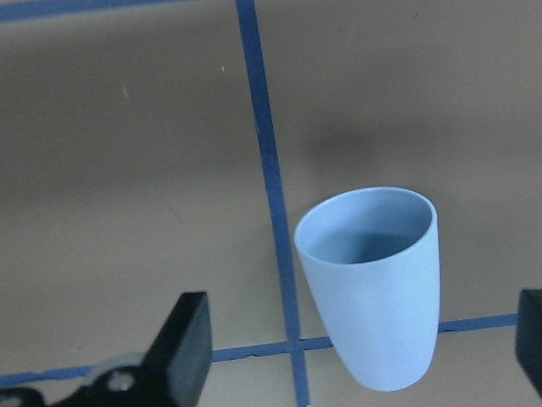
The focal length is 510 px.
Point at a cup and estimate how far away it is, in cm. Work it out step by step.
Location: (367, 244)
Edge pixels: (353, 191), (416, 380)
Apparent span = √((416 − 353)² + (380 − 191)²) = 199 px
Actual span ≈ 11.7 cm
Distance = focal length × actual span ÷ apparent span = 510 × 11.7 ÷ 199 = 30.0 cm
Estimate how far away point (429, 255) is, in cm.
26.4
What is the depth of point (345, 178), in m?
0.315
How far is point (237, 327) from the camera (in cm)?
34.7
